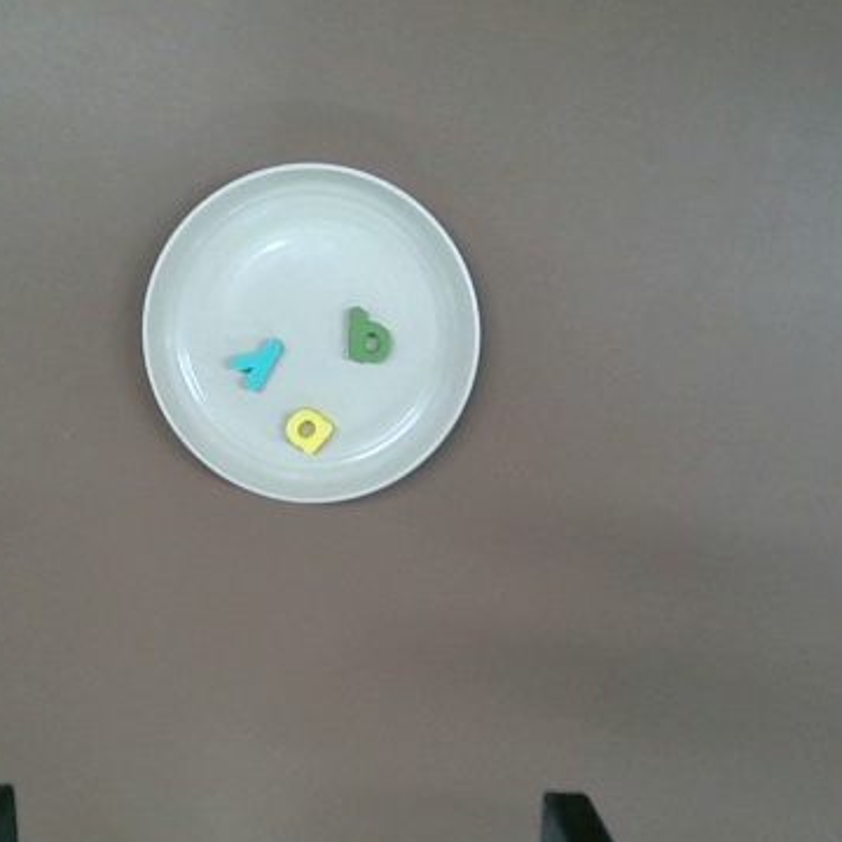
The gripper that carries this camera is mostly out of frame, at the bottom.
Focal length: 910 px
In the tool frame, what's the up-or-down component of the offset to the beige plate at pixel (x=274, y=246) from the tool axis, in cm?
up: 15.6
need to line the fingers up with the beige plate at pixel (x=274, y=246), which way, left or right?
left
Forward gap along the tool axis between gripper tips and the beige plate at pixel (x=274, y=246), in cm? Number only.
39.7
